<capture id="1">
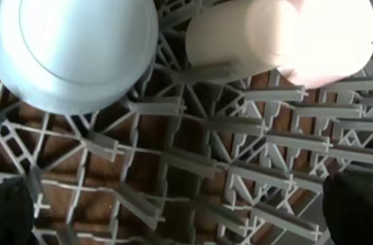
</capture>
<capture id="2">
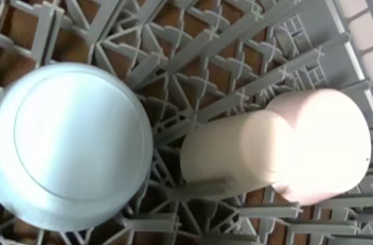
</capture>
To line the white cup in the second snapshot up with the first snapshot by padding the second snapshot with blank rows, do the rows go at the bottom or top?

Bottom.

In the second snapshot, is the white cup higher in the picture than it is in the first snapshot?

No.

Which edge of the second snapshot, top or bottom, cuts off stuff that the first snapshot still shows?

Bottom.

